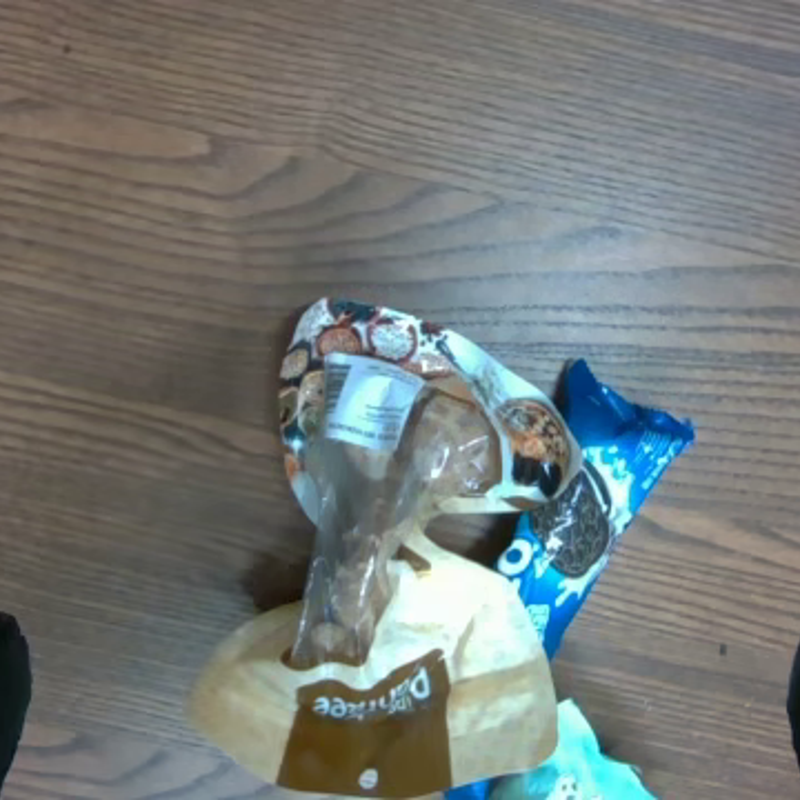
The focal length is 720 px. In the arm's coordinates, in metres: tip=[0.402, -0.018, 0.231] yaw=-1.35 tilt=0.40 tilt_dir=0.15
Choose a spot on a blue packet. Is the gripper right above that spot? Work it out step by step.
Blue packet: at (634, 436)
Going straight down, the gripper lands at: (380, 461)
Gap right in the picture ≈ 0.105 m
Gap up in the picture ≈ 0.009 m
Picture right, in the arm's axes = (cos(yaw), sin(yaw)) = (cos(-1.35), sin(-1.35)) = (0.219, -0.976)
Picture up, in the arm's axes = (-sin(yaw), cos(yaw)) = (0.976, 0.219)
Move = gap right × picture right + gap up × picture up = 0.105 × (0.219, -0.976) + 0.009 × (0.976, 0.219) = (0.032, -0.101) m
Goal = tip + move = (0.402, -0.018) + (0.032, -0.101) = (0.434, -0.119) m
Distance to move = √(0.032² + (-0.101)²) = 0.106 m
Lined up (within 0.02 m)? 0.106 ≥ 0.02, so no
